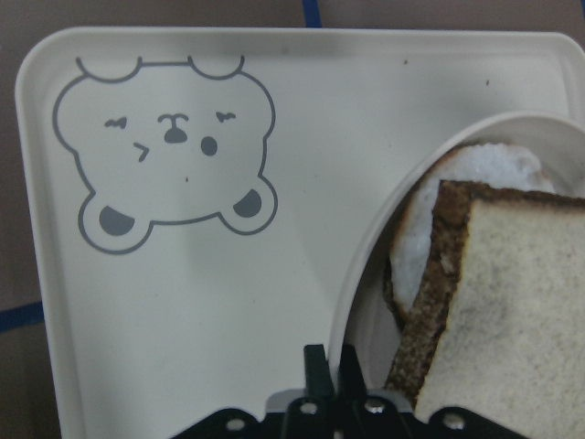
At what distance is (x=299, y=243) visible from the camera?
249mm

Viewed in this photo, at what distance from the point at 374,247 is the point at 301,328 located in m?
0.098

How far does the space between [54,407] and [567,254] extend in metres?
0.239

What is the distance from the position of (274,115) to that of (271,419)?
0.175 meters

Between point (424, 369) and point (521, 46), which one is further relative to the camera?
point (521, 46)

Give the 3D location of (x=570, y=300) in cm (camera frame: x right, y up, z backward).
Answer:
(10.6, -3.0, -16.2)

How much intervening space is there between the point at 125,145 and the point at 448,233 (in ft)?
0.540

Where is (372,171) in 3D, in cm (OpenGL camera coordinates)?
(4.8, 3.1, -26.5)

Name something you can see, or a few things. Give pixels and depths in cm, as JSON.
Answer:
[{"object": "bread", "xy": [513, 310], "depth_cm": 15.3}]

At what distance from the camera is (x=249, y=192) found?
0.790ft

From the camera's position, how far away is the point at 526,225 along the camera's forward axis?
0.492 feet

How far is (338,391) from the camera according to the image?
130 millimetres

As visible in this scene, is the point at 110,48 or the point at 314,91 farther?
the point at 314,91

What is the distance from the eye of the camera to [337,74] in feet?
0.851

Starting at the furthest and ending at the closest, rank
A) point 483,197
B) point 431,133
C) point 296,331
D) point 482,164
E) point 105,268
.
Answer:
point 431,133
point 296,331
point 105,268
point 482,164
point 483,197

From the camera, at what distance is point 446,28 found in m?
0.288

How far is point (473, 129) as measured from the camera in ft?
0.564

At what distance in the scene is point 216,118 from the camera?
0.236m
